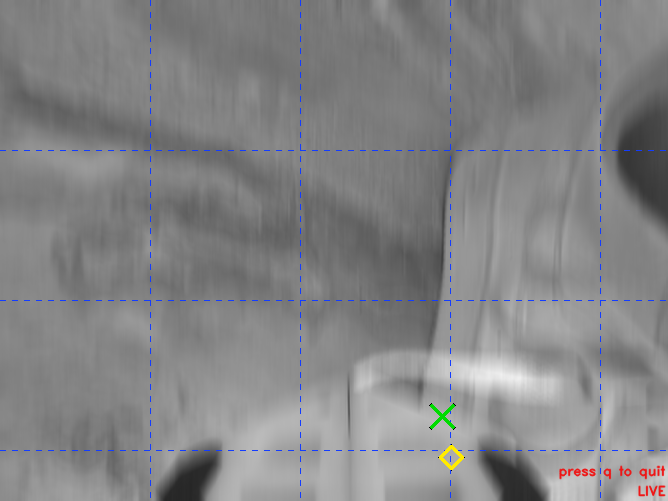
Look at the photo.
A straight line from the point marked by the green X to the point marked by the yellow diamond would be 0.012 metres long.
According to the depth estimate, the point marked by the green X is 0.072 metres from the camera.
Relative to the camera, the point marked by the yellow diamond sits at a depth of 0.061 metres.
